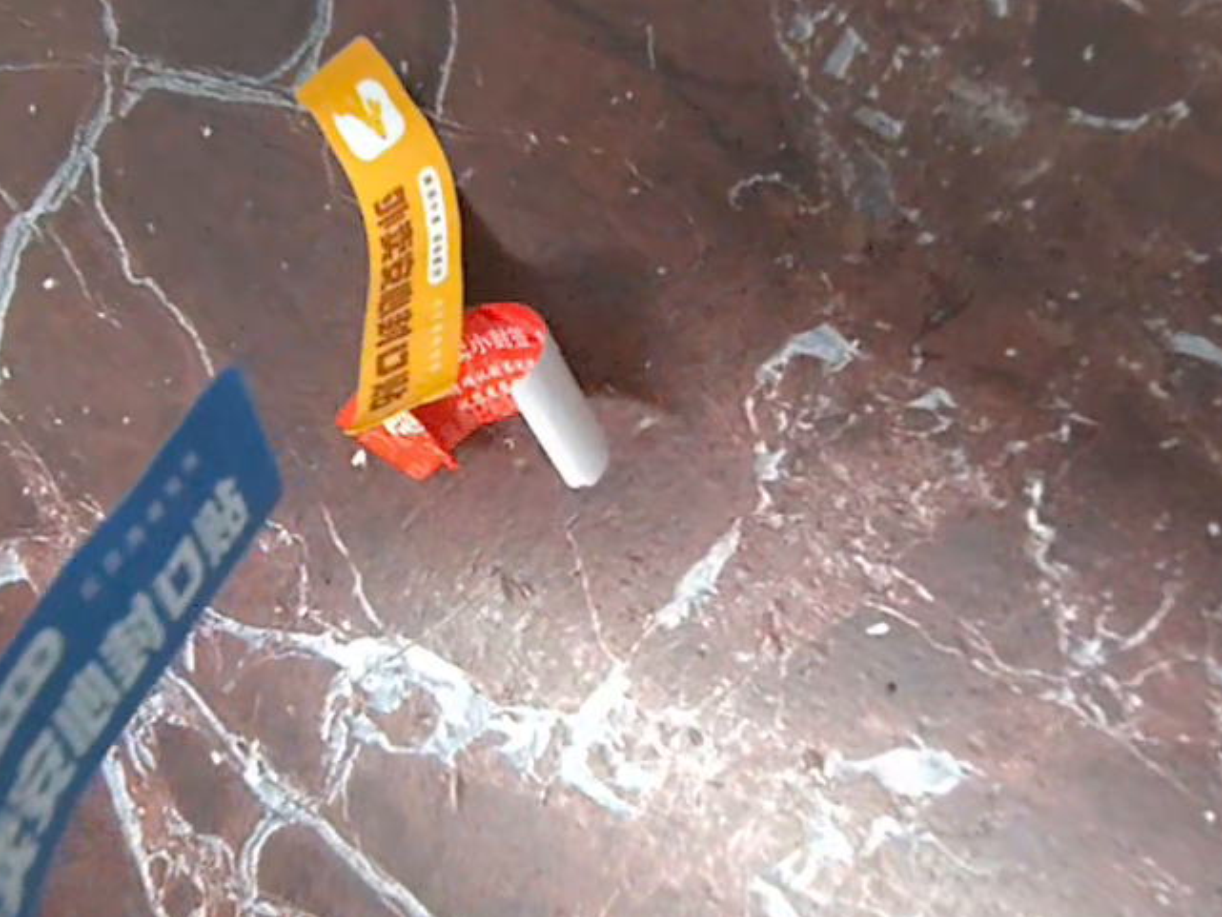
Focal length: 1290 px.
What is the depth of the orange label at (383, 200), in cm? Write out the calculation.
True size ≈ 6.7 cm
Edges: (364, 40), (409, 407)
Size in pixels = √((409 - 364)² + (407 - 40)²) = 370 px
Distance from the camera = focal length · true size / size in pixels = 1290 · 6.7 / 370 = 23.4 cm
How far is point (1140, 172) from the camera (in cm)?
18.4
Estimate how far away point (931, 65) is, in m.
0.197
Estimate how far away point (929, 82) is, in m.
0.197
